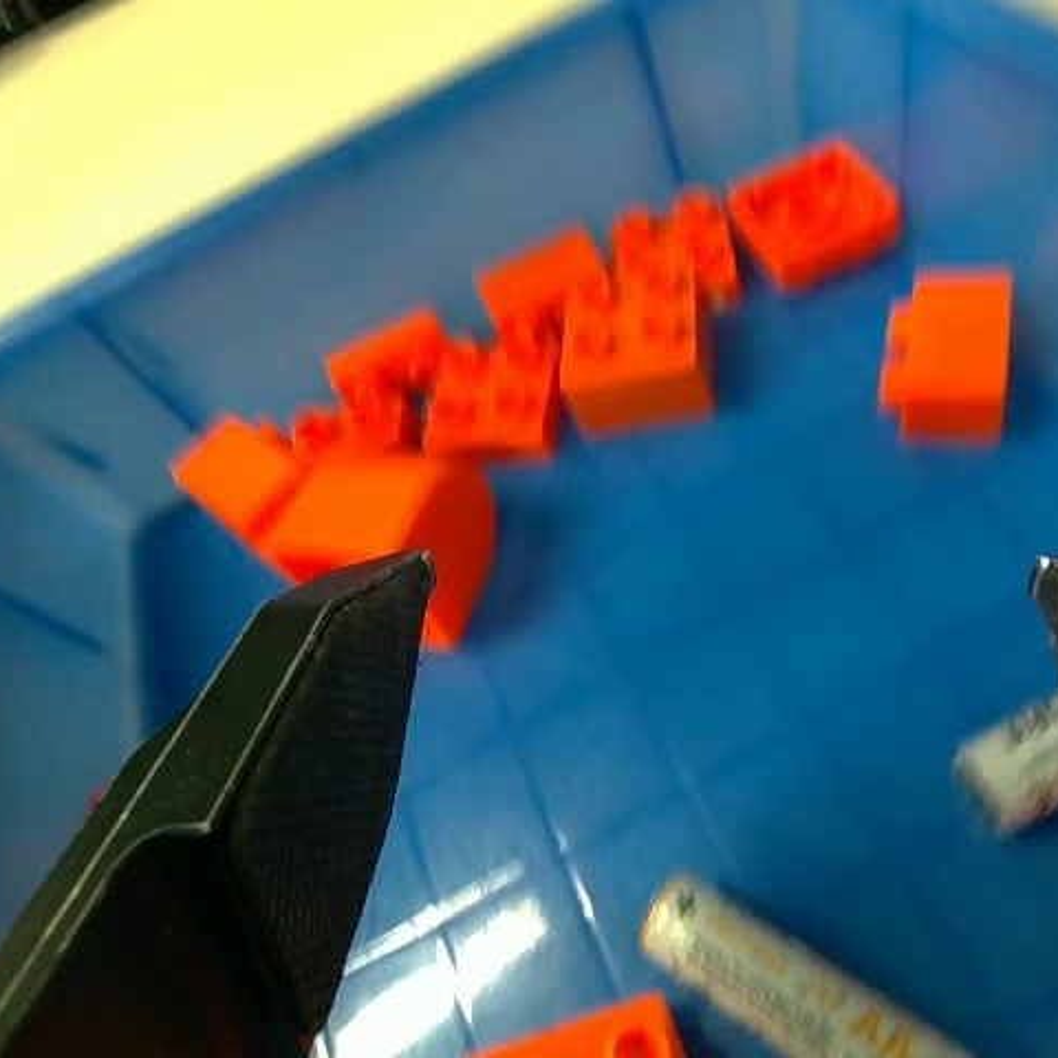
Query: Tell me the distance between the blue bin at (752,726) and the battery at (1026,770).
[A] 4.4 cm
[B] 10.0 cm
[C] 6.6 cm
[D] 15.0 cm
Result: A
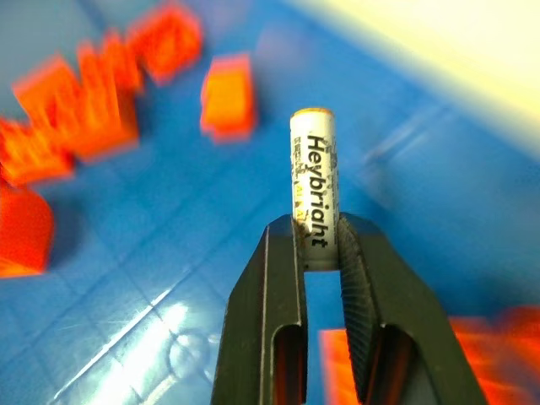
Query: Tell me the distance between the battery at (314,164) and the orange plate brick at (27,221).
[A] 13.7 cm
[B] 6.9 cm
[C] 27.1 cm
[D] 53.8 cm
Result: A
